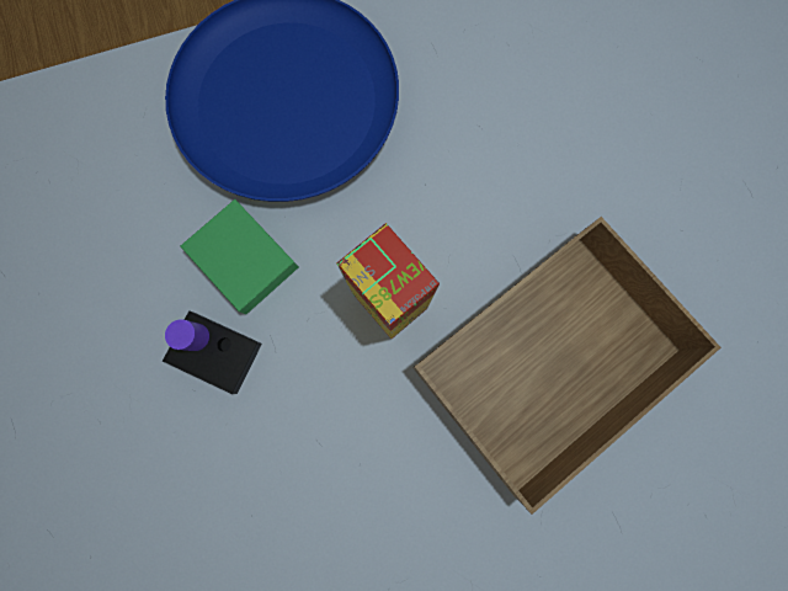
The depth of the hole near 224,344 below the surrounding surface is 0.4 inches.
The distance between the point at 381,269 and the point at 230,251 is 7.5 inches.
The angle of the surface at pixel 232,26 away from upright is 63 degrees.
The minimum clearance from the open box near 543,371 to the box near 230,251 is 6.1 inches.
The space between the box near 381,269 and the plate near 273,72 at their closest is 3.6 inches.
